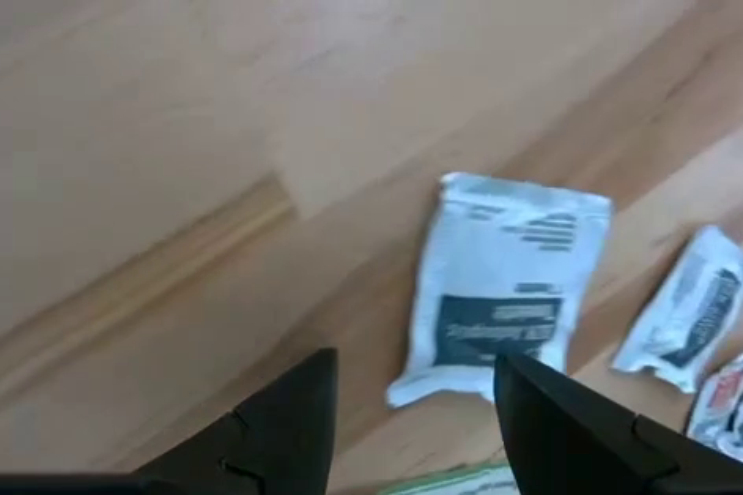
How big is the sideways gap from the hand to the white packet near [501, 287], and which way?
right 0.7 inches

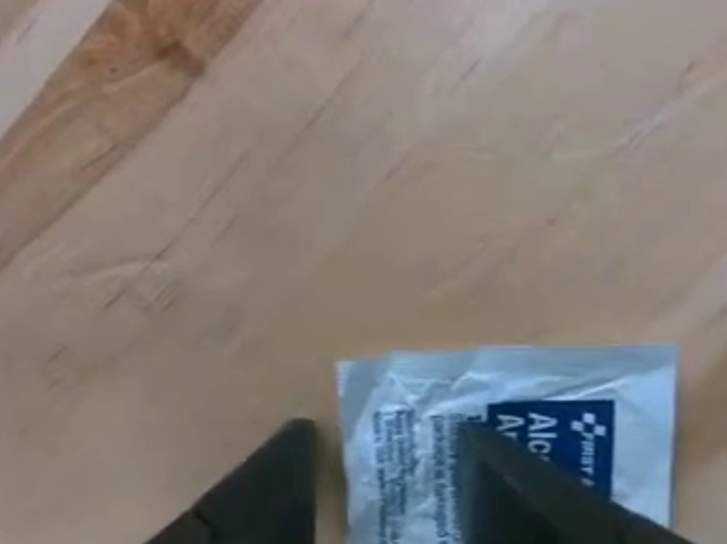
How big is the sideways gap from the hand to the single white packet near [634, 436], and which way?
right 1.1 inches

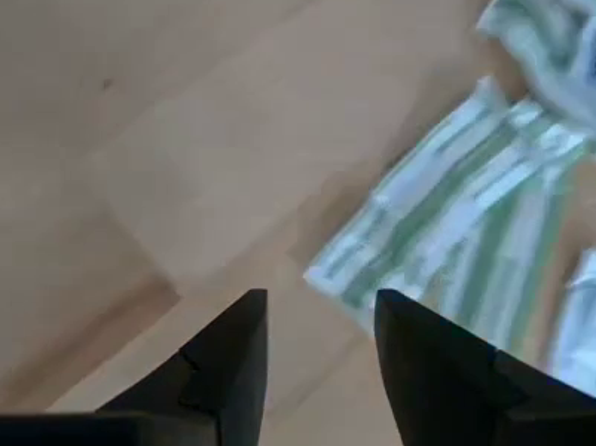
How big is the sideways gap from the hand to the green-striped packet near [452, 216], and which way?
right 1.7 inches

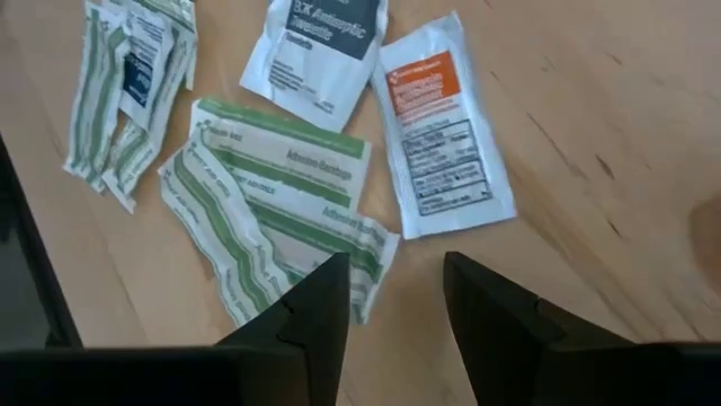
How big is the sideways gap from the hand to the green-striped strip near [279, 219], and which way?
left 1.7 inches

